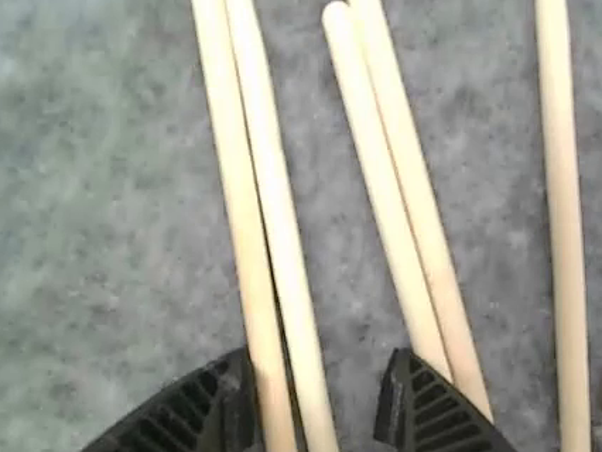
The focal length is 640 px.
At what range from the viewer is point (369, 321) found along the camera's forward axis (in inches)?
5.33

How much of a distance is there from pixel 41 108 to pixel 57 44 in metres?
0.013

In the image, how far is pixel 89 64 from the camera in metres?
0.126

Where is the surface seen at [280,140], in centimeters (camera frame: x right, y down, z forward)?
(-0.4, -1.7, 13.0)

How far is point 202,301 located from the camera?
0.426 ft

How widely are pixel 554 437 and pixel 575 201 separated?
0.174 ft

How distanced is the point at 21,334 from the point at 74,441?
0.024m

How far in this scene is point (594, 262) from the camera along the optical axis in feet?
0.469

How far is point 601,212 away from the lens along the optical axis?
14.3 cm

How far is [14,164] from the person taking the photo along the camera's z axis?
124 mm

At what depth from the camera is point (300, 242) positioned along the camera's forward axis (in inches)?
5.19

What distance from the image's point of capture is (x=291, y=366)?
13.1 centimetres

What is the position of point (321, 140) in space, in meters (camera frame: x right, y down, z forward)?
(0.004, -0.018, 0.134)

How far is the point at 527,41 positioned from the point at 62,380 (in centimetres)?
12.0

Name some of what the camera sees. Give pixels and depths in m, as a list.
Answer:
- grey bench [4, 141]: 0.124 m
